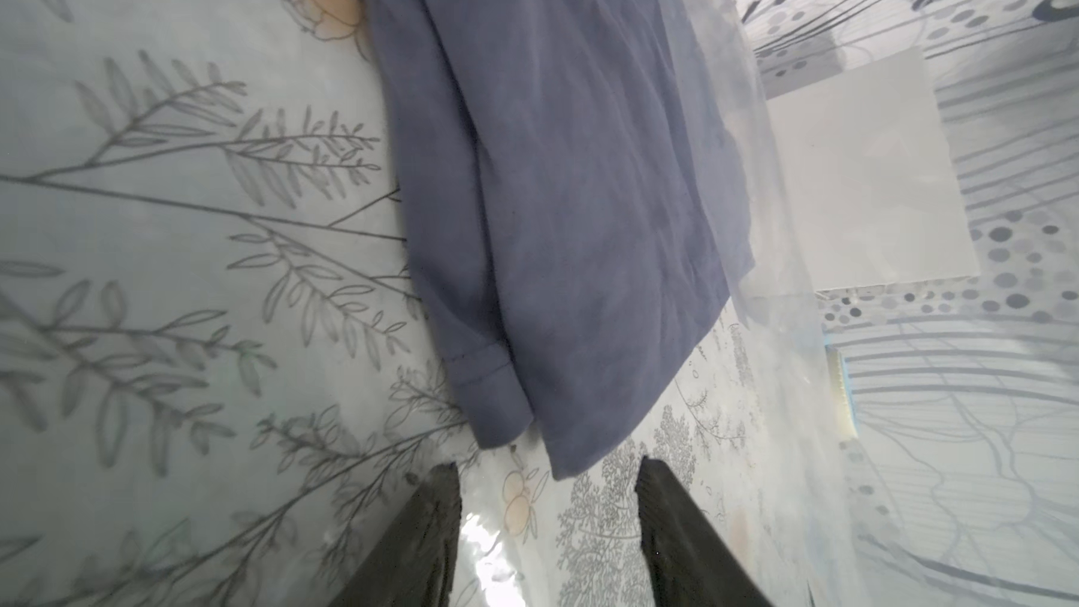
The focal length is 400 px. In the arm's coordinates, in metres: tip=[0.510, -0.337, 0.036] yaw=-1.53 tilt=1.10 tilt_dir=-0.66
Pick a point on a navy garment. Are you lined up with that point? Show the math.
Navy garment: pixel (565, 268)
Going straight down, the gripper lands at: (479, 466)
Offset right in the picture ≈ 0.017 m
Offset up in the picture ≈ 0.051 m
Picture right, in the arm's axes = (cos(yaw), sin(yaw)) = (cos(-1.53), sin(-1.53)) = (0.041, -0.999)
Picture up, in the arm's axes = (-sin(yaw), cos(yaw)) = (0.999, 0.041)
Move = offset right × picture right + offset up × picture up = 0.017 × (0.041, -0.999) + 0.051 × (0.999, 0.041) = (0.052, -0.015) m
New position = tip + move = (0.510, -0.337) + (0.052, -0.015) = (0.562, -0.352) m
Distance to move = √(0.052² + (-0.015)²) = 0.054 m
Lined up (within 0.02 m)? 0.054 ≥ 0.02, so no
